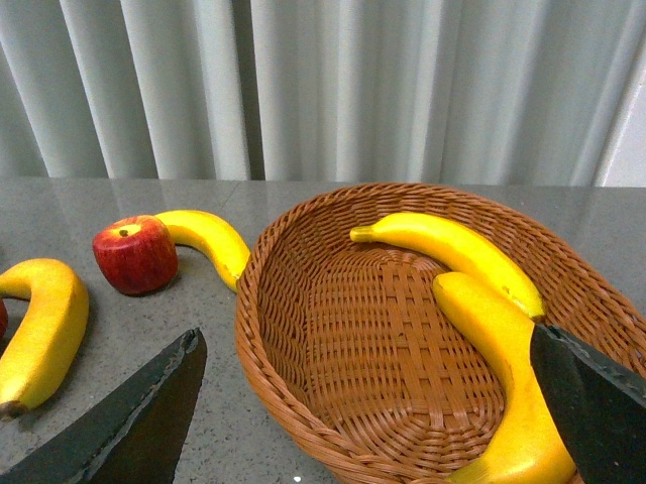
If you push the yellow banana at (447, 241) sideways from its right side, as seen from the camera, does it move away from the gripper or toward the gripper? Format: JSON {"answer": "toward the gripper"}
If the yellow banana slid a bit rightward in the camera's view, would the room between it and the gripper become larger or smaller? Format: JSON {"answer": "larger"}
